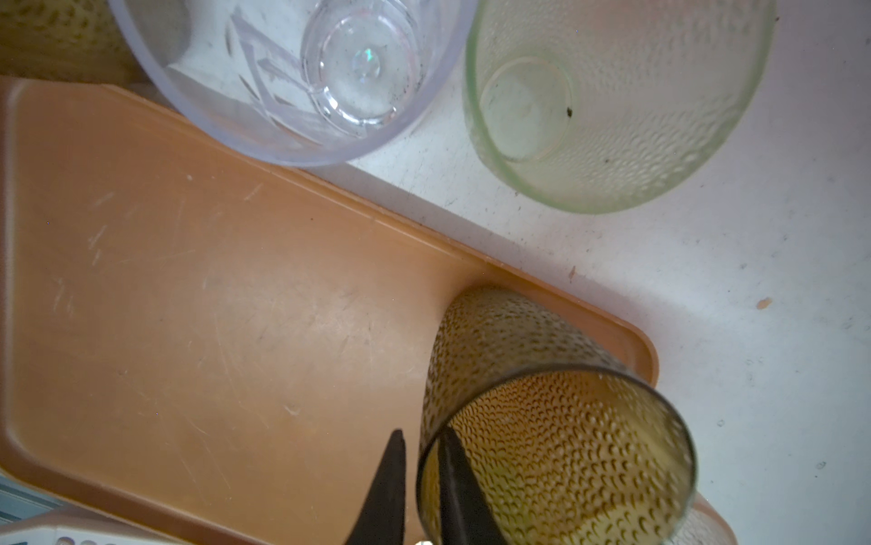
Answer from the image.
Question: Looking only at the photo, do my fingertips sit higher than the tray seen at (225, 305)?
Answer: No.

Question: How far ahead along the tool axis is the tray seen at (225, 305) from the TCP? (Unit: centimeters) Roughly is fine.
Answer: It's 9 cm.

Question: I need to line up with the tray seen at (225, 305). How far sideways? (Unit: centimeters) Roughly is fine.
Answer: 11 cm to the left or so.

